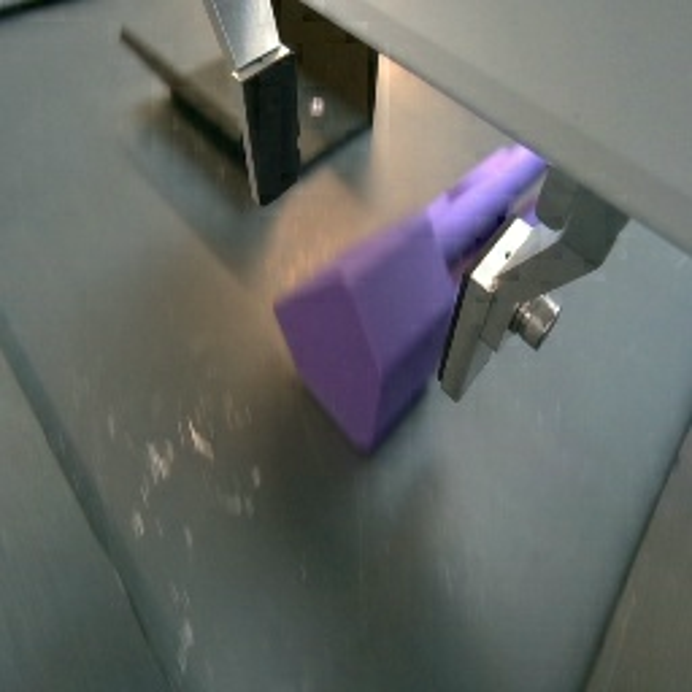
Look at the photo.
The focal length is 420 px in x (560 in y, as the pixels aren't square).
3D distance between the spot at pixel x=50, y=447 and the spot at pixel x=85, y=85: 24 cm.
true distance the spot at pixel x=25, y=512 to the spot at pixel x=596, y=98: 15 cm.
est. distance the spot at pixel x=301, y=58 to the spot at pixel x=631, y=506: 27 cm.
